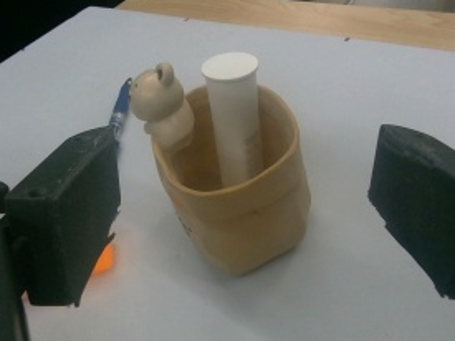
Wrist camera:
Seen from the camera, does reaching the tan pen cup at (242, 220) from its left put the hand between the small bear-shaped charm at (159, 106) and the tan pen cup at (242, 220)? yes
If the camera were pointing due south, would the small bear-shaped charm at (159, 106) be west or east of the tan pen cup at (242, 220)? east
